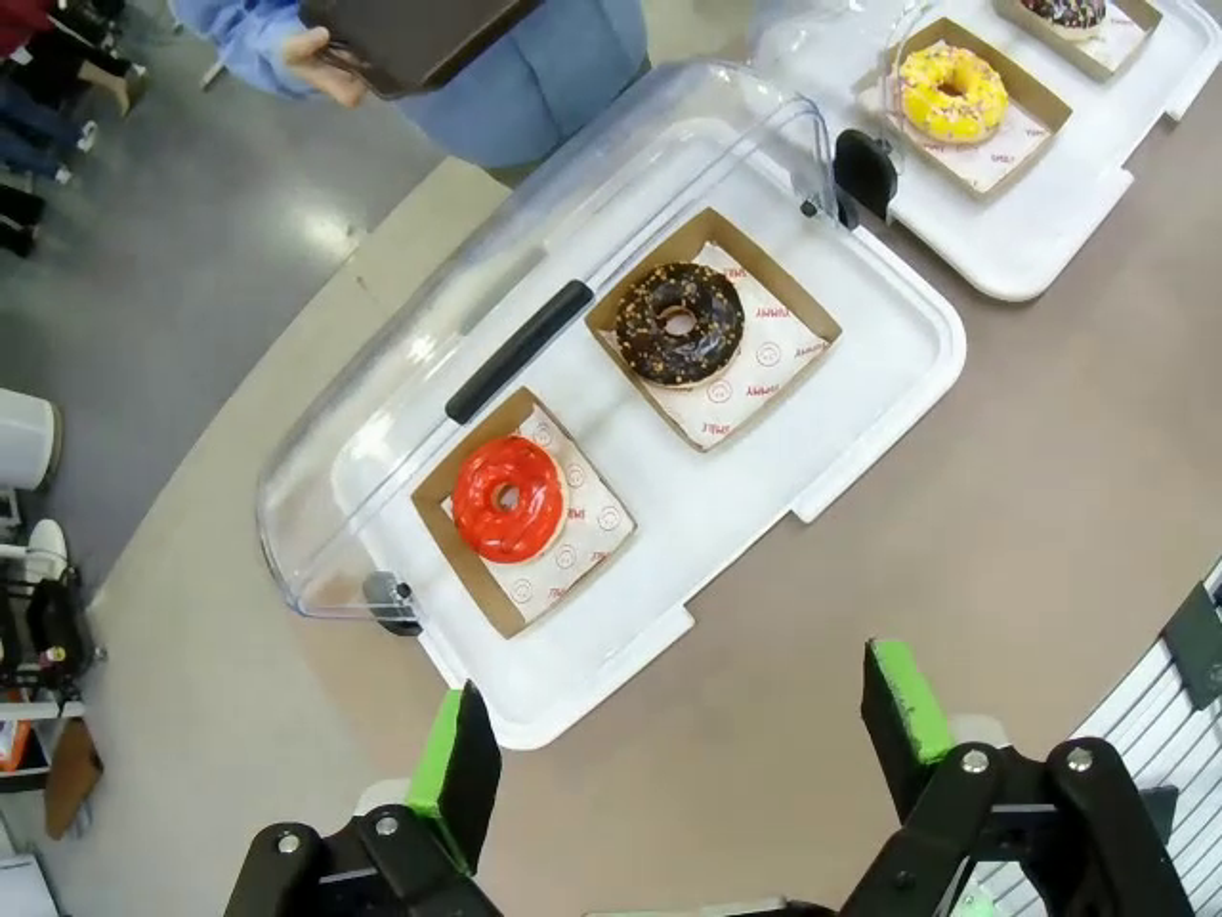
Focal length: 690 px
Q1. The red-glazed donut is where the cardboard tray at (707, 228) has to end up. Which way does it move, left or right?
A1. left

Q2. Toward the white tray at (701, 507): must the red-glazed donut shift left or right in the frame?
A2. right

Q3. In the displayed image, does the red-glazed donut lie down or up relative to the cardboard tray at (707, 228)?
A3. down

